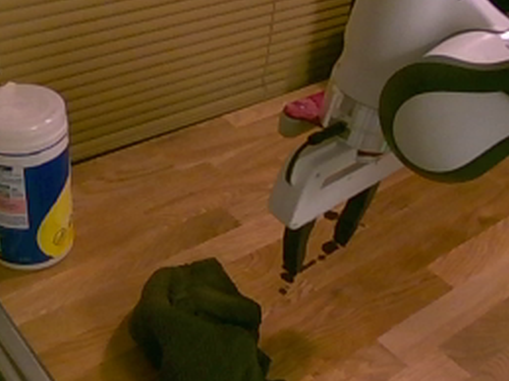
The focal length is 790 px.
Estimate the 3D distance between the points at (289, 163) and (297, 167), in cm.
1.6
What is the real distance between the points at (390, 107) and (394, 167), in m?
0.24
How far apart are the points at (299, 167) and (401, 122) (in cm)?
13.9
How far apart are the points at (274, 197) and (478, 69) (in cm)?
24.6
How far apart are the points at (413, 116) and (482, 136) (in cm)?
5.1
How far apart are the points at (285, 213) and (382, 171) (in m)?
0.14
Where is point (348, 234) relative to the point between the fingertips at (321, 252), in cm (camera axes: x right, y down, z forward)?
3.3, -1.8, 1.8
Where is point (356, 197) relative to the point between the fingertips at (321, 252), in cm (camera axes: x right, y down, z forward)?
3.8, -6.1, -0.9
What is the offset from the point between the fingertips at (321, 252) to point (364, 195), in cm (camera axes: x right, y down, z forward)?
4.5, -6.4, -1.8
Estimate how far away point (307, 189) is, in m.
0.71
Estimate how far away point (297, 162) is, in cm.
70.2
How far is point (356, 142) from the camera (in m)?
0.73
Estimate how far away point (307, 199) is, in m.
0.72
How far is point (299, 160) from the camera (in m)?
0.70
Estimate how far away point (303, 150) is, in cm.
69.9
